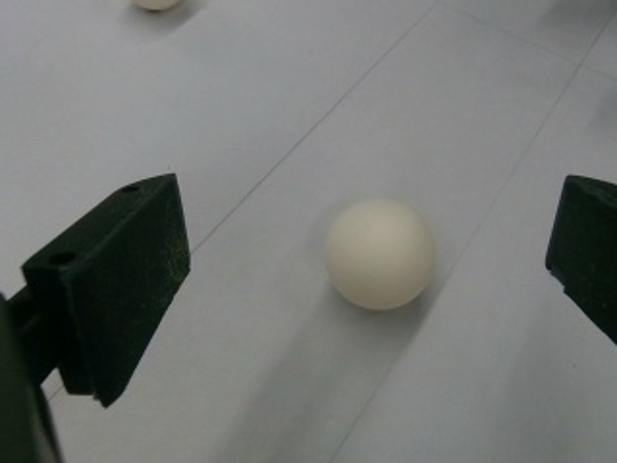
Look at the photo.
- depth of the point at (205, 415) (centimetres): 14.8
- camera depth of the point at (604, 153) (centimetres): 19.4
- the point at (573, 170) camera range (centimetres): 19.0
- the point at (604, 153)–the point at (573, 170) distance (centimetres): 2.1
- depth to the point at (12, 392) (centimetres): 5.0
- camera range to the point at (475, 64) (centimetres): 22.7
- range to the point at (0, 442) (centimetres): 4.4
